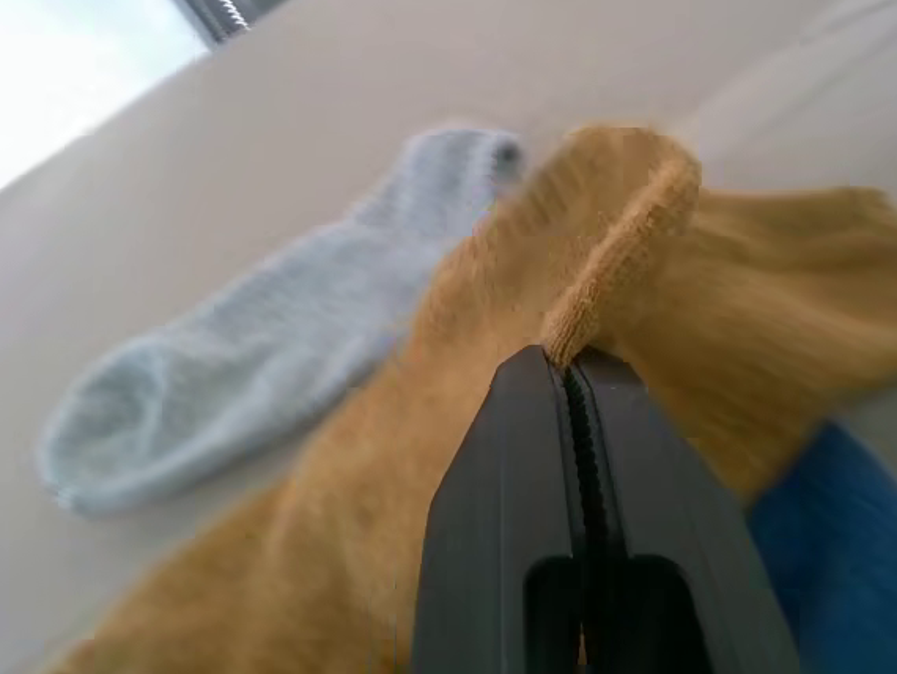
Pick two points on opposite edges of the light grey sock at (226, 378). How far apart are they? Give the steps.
True size ≈ 19.5 cm
Edges: (55, 499), (518, 172)
Apparent size = sqrt((518 - 55)^2 + (499 - 172)^2) = 567 px
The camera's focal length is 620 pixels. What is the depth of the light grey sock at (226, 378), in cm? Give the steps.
Distance = focal length * true size / apparent size = 620 * 19.5 / 567 = 21.3 cm
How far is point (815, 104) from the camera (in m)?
0.200
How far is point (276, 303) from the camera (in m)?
0.233
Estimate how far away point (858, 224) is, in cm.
14.9
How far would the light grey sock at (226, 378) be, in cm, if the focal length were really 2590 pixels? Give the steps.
Distance = focal length * true size / apparent size = 2590 * 19.5 / 567 = 89.1 cm
